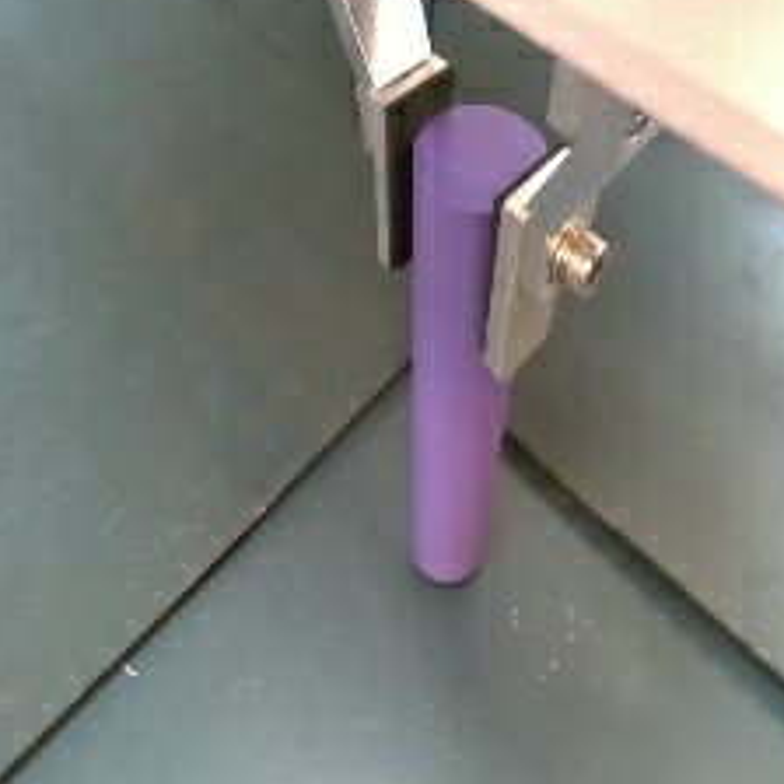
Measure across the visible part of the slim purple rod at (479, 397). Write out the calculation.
Physical span ≈ 15.2 cm
Opposite edges: (479, 106), (479, 565)
Span in the image = 565 - 106 = 459 px
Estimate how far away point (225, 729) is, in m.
0.220
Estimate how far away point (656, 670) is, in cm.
22.9
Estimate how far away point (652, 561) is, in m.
0.241
